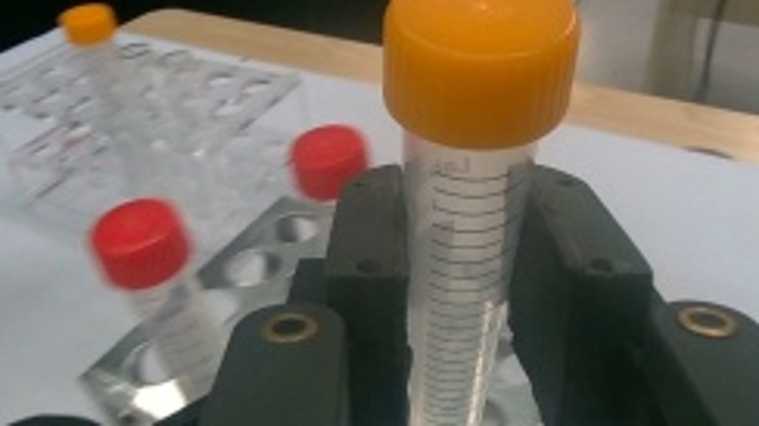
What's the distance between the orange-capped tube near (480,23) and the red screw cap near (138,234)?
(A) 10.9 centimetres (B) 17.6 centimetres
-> A
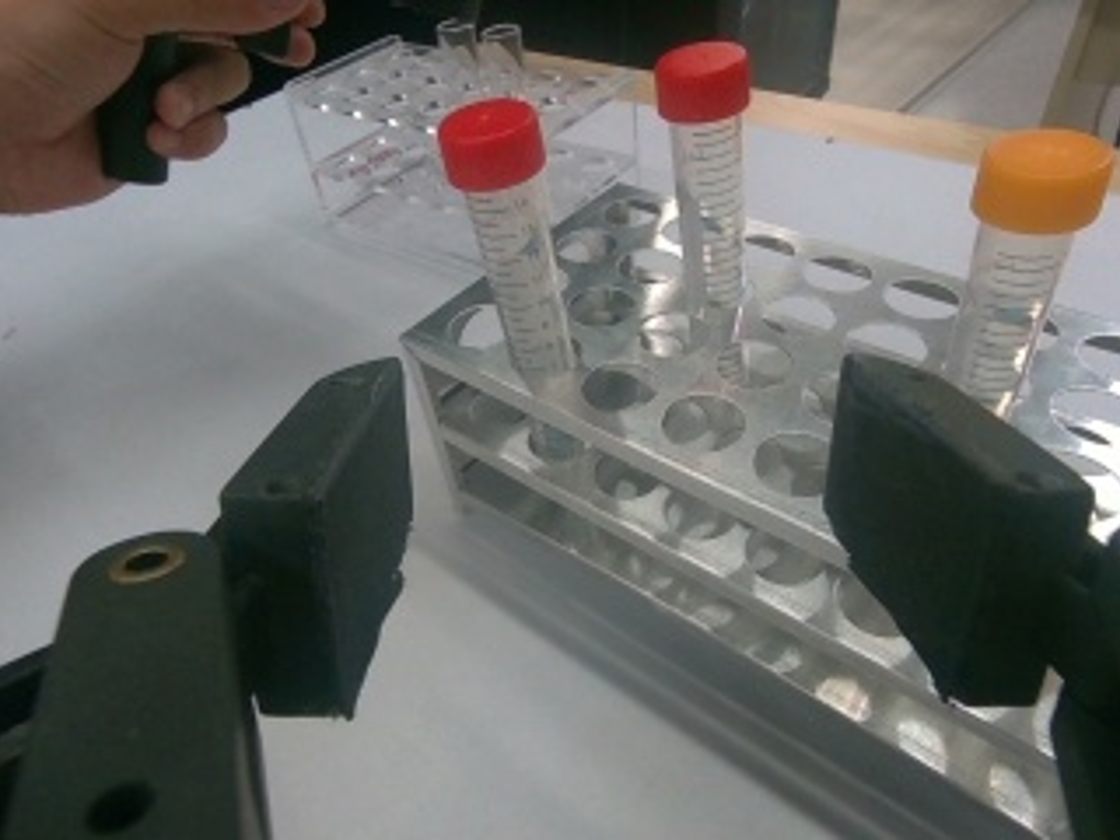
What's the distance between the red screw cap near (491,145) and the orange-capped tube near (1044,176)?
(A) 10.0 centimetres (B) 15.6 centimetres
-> A
